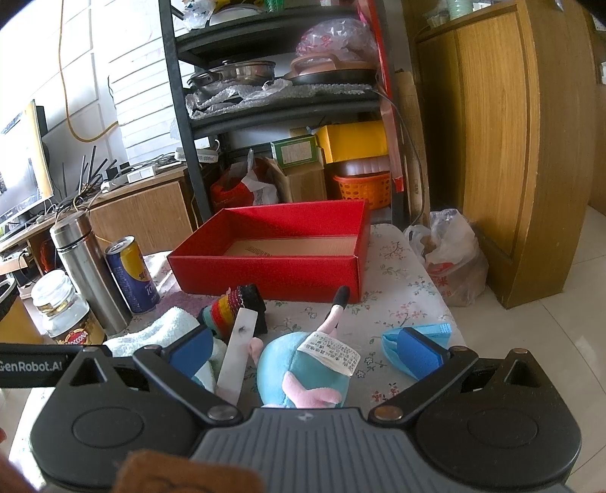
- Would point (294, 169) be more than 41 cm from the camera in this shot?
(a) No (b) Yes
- b
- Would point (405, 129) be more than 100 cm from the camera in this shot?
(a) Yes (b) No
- b
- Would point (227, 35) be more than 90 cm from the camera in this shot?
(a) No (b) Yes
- a
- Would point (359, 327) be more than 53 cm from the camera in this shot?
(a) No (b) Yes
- a
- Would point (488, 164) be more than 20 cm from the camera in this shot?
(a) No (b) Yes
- b
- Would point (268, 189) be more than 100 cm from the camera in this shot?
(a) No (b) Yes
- a
